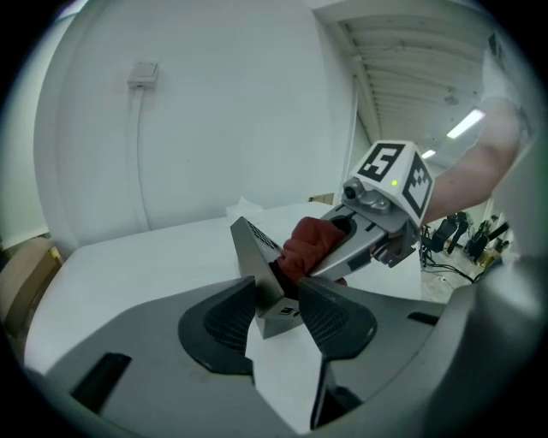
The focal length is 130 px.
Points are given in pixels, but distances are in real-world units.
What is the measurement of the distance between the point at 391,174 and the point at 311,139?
2.949ft

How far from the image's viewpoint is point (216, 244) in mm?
318

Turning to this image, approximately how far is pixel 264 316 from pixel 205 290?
0.203ft

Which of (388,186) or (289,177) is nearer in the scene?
(388,186)

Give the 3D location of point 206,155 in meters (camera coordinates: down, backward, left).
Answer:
(-0.230, -0.417, 0.253)

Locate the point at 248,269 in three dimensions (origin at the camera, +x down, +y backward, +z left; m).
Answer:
(0.050, -0.116, 0.025)

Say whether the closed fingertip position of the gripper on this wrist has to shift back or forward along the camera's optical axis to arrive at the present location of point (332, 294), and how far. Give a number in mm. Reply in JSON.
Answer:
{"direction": "back", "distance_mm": 46}

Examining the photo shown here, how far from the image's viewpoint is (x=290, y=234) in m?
0.405

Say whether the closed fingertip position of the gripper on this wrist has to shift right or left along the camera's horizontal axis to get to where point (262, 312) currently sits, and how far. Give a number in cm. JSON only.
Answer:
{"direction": "left", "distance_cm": 1.9}

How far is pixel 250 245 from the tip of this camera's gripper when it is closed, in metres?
0.047

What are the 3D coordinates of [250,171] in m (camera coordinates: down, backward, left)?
(-0.214, -0.578, 0.116)

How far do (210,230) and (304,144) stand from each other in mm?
783

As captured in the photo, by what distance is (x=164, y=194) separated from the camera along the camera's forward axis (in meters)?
0.358

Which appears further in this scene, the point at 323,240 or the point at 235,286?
the point at 323,240

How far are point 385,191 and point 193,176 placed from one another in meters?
0.524

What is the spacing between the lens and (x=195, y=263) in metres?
0.248

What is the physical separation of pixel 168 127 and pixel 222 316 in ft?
1.696

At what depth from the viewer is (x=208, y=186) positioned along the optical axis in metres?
0.466

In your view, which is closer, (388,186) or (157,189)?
(388,186)

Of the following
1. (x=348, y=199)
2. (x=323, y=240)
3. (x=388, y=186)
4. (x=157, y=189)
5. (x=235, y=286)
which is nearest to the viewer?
(x=235, y=286)

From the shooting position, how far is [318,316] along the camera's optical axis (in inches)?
2.73

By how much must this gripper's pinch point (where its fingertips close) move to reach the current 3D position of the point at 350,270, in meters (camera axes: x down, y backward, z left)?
(0.008, -0.019, -0.078)

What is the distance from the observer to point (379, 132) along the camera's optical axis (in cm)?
282.5

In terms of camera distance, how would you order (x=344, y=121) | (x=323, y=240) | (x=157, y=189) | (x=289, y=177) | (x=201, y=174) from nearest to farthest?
(x=323, y=240)
(x=157, y=189)
(x=201, y=174)
(x=289, y=177)
(x=344, y=121)

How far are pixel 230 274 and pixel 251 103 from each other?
0.642 meters

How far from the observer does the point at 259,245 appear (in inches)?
5.10

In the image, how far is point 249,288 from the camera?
0.085m
